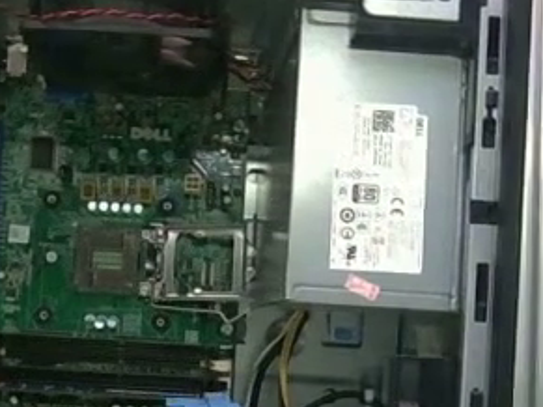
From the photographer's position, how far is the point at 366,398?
1.576 feet

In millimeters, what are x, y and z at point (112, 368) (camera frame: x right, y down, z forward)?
(-100, 103, 452)

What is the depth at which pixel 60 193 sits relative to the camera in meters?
0.471

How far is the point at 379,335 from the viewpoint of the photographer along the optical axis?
19.43 inches

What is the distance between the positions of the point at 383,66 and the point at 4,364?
0.924 ft

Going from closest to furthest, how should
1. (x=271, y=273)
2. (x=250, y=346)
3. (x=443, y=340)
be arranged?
(x=443, y=340), (x=271, y=273), (x=250, y=346)

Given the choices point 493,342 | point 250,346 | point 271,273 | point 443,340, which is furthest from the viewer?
point 250,346

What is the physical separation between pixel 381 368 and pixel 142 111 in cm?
23.0

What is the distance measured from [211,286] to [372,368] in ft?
0.392

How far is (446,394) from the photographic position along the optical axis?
0.338 meters

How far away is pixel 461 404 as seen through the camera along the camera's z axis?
33.2 centimetres

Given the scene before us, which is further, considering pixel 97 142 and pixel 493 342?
pixel 97 142

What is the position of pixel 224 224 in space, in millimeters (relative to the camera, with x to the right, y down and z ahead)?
(-30, 14, 478)

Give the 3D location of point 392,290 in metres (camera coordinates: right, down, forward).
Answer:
(0.055, 0.040, 0.345)

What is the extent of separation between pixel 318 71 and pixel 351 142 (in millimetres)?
36

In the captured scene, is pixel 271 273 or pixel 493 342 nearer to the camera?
pixel 493 342

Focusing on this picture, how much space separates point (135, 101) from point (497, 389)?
0.285 metres

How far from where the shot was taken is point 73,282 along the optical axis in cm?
46.0

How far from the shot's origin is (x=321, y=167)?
0.350 metres

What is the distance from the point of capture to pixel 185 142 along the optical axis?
486 millimetres

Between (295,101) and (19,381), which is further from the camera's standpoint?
(19,381)

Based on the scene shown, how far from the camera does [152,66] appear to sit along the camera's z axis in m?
0.394

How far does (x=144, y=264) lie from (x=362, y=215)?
17.5 centimetres
